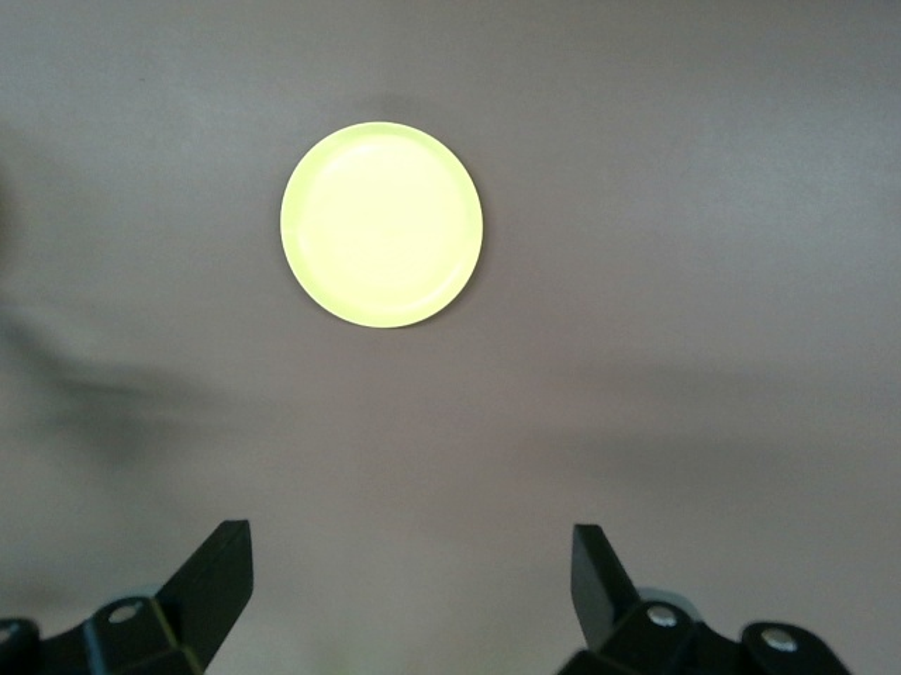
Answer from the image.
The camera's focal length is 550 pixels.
Question: Estimate the yellow plate's real width, not how big it looks in the image. (Unit: millimeters) A rough figure will do.
Answer: I'd estimate 187 mm.

